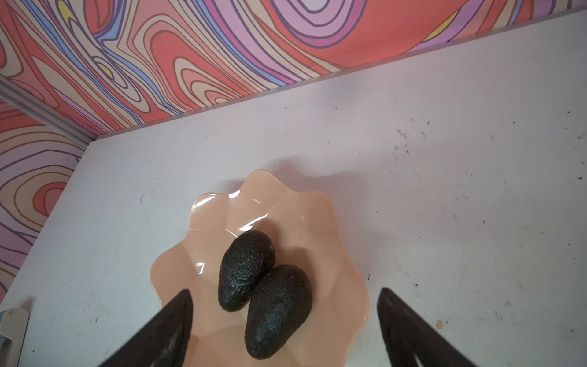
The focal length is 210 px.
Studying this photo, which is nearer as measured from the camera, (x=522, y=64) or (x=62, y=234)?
(x=522, y=64)

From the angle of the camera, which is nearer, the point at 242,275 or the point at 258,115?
the point at 242,275

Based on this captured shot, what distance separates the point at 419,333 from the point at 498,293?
0.222 metres

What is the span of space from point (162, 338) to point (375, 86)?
412 mm

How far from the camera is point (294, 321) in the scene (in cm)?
20.3

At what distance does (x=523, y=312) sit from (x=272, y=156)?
338 millimetres

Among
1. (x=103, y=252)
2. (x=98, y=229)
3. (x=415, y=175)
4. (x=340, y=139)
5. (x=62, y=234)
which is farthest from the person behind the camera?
(x=62, y=234)

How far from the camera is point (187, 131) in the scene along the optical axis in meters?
0.482

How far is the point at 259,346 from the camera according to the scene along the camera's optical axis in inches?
7.98

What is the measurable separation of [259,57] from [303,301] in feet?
1.379

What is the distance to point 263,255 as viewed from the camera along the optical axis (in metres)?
0.236

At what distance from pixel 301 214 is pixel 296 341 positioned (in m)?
0.128

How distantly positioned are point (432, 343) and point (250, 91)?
0.508 m

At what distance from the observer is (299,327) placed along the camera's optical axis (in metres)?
0.226

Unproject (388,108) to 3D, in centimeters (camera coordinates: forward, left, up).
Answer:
(33.4, -17.3, 11.4)

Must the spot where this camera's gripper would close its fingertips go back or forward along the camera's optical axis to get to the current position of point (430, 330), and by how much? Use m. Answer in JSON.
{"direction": "back", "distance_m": 0.027}

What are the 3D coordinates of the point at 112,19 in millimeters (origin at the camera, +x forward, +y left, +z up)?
(384, 315, 287)

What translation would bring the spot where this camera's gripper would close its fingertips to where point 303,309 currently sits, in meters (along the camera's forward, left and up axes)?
(0.113, -0.022, -0.069)

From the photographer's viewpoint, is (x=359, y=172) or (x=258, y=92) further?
(x=258, y=92)

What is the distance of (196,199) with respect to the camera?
0.288 meters

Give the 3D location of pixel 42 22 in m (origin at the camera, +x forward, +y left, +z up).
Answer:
(0.394, 0.459, 0.289)

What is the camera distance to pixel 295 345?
21.9cm

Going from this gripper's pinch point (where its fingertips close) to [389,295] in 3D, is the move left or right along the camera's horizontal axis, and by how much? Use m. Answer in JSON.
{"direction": "right", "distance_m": 0.046}

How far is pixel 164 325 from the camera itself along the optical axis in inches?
2.84

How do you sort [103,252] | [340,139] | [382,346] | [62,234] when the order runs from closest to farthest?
[382,346] < [340,139] < [103,252] < [62,234]

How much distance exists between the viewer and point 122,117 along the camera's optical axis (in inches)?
22.89

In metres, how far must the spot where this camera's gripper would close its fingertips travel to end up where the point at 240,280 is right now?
0.156
